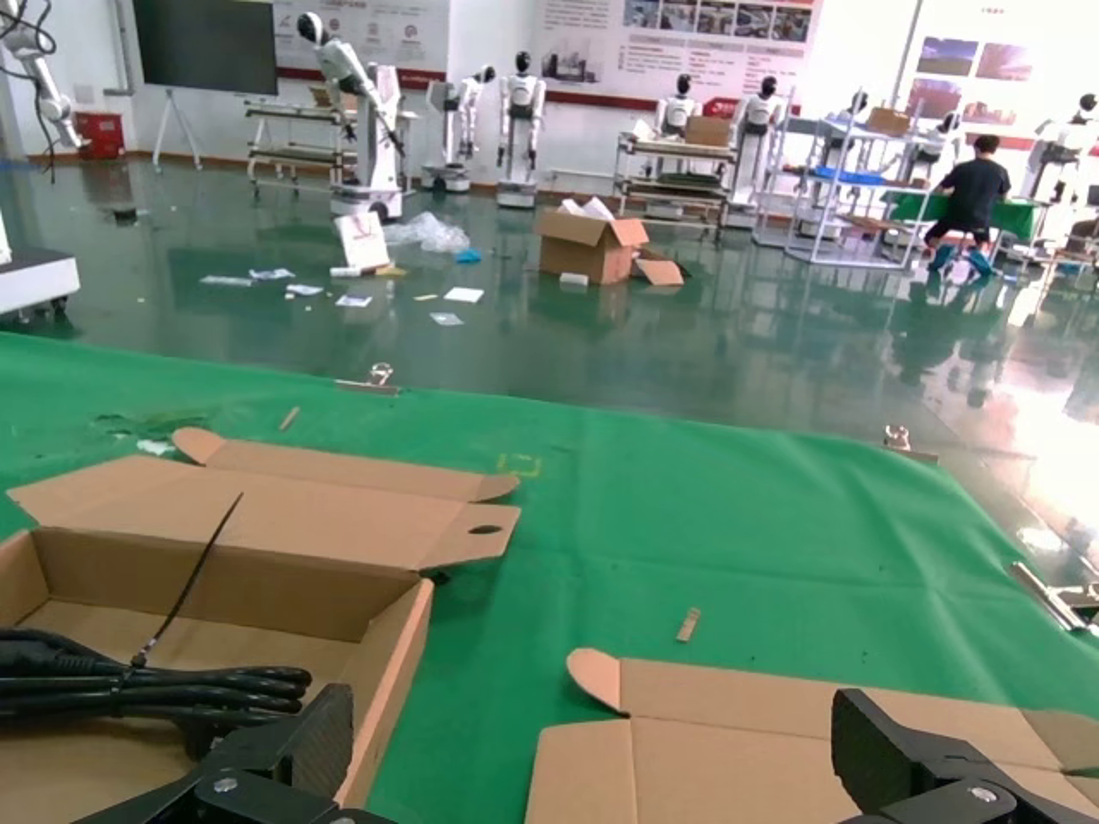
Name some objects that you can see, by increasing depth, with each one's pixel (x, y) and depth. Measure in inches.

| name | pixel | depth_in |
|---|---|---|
| black cable bundle | [43, 675] | 12.6 |
| open cardboard box | [692, 744] | 13.8 |
| open cardboard box | [320, 562] | 15.3 |
| white humanoid robot | [28, 278] | 95.6 |
| small cardboard scrap | [361, 236] | 146.6 |
| open cardboard box | [601, 249] | 150.7 |
| white humanoid robot | [1063, 145] | 173.8 |
| clear plastic bag | [426, 230] | 176.7 |
| white humanoid robot | [375, 186] | 191.3 |
| white humanoid robot | [754, 119] | 191.9 |
| black display screen | [217, 45] | 197.7 |
| red box | [103, 133] | 203.2 |
| white humanoid robot | [522, 93] | 203.8 |
| white humanoid robot | [449, 98] | 208.6 |

